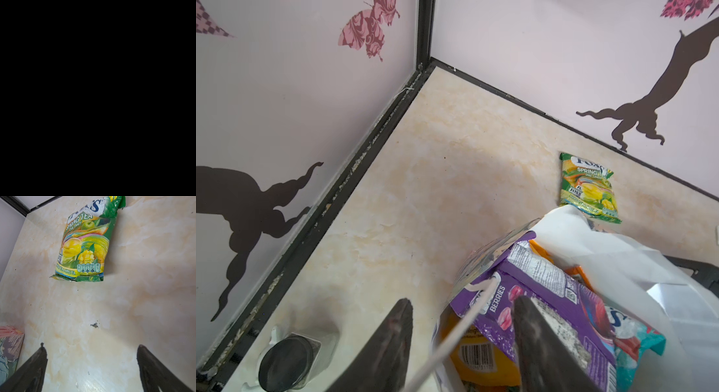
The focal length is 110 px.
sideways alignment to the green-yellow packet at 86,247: left by 5mm
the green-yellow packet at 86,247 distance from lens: 168mm
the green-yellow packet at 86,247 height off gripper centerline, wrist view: up by 66mm
